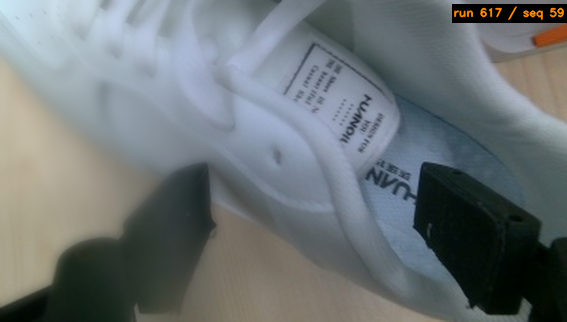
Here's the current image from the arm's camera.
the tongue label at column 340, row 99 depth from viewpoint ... 11.8 centimetres
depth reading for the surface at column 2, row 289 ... 15.4 centimetres
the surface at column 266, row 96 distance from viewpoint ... 9.9 centimetres
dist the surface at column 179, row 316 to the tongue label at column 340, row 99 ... 13.4 centimetres
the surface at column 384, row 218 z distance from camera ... 12.6 centimetres
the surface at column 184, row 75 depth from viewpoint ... 10.3 centimetres
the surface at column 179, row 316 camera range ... 15.9 centimetres
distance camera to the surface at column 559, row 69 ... 19.1 centimetres
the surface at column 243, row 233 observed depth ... 16.6 centimetres
